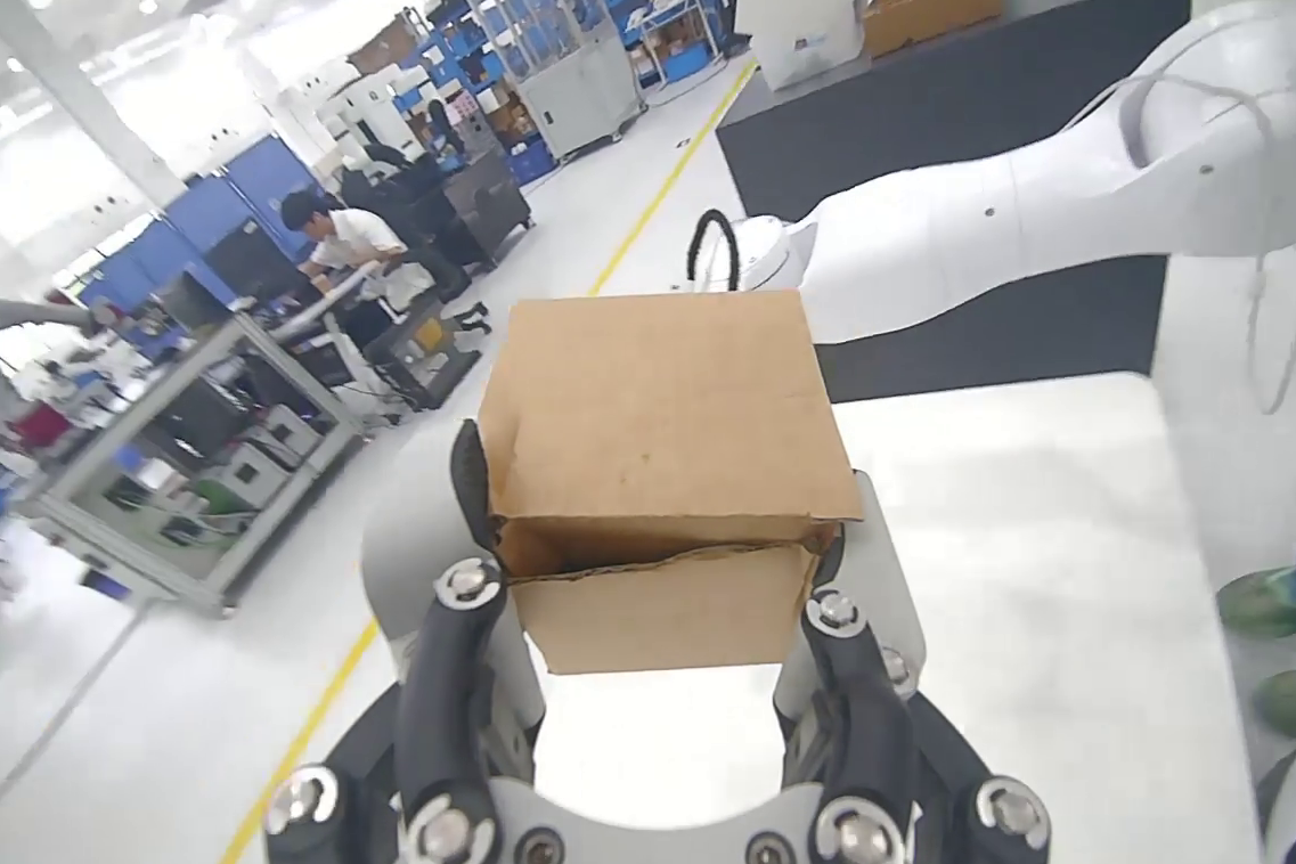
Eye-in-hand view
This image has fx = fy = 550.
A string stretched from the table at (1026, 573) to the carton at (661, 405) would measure 0.49 metres.
